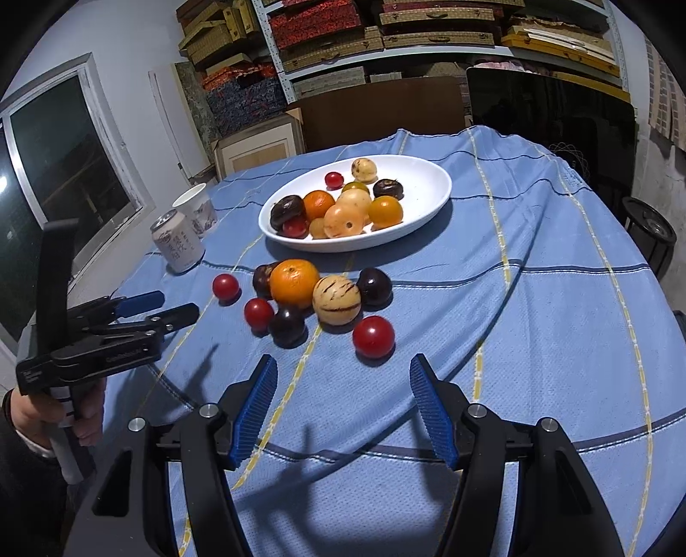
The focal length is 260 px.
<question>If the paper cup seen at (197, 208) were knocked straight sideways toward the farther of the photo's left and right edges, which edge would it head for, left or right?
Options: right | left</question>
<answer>right</answer>
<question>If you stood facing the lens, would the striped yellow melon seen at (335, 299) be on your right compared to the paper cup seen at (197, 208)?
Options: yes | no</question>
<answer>no</answer>
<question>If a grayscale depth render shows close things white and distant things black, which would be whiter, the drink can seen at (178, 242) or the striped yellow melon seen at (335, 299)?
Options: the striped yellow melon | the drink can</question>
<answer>the striped yellow melon</answer>
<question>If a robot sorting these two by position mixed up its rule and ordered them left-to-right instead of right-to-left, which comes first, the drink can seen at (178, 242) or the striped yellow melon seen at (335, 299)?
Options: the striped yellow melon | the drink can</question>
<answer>the drink can</answer>
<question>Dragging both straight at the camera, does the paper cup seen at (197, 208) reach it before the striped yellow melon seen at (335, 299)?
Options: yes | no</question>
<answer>no</answer>
